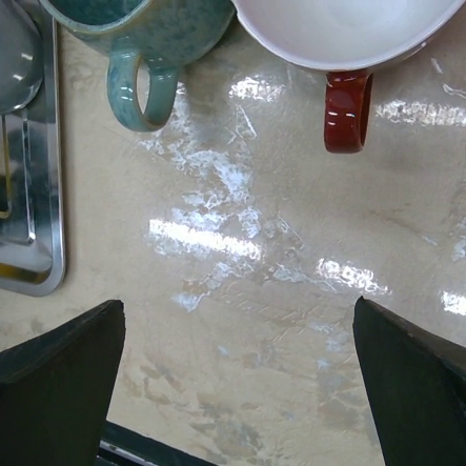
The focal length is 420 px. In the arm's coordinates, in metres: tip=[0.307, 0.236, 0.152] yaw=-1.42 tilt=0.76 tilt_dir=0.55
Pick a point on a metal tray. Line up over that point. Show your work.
Metal tray: at (5, 246)
Where the gripper would land: (312, 248)
Gap right in the image ~ -0.277 m
Gap up in the image ~ -0.014 m
Image right, in the arm's axes = (cos(yaw), sin(yaw)) = (cos(-1.42), sin(-1.42)) = (0.150, -0.989)
Image up, in the arm's axes = (-sin(yaw), cos(yaw)) = (0.989, 0.150)
Move = gap right * image right + gap up * image up = -0.277 * (0.150, -0.989) + (-0.014) * (0.989, 0.150) = (-0.055, 0.272) m
Goal = tip + move = (0.307, 0.236) + (-0.055, 0.272) = (0.252, 0.508) m
Length of the move = sqrt((-0.055)**2 + 0.272**2) = 0.278 m
Lined up to begin with (within 0.02 m)? 0.278 >= 0.02, so no
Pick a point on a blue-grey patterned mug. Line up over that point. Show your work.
Blue-grey patterned mug: at (166, 34)
Where the gripper would land: (312, 248)
Gap right in the image ~ -0.064 m
Gap up in the image ~ 0.119 m
Image right, in the arm's axes = (cos(yaw), sin(yaw)) = (cos(-1.42), sin(-1.42)) = (0.150, -0.989)
Image up, in the arm's axes = (-sin(yaw), cos(yaw)) = (0.989, 0.150)
Move = gap right * image right + gap up * image up = -0.064 * (0.150, -0.989) + 0.119 * (0.989, 0.150) = (0.108, 0.081) m
Goal = tip + move = (0.307, 0.236) + (0.108, 0.081) = (0.415, 0.317) m
Length of the move = sqrt(0.108**2 + 0.081**2) = 0.135 m
Lined up to begin with (within 0.02 m)? 0.135 >= 0.02, so no
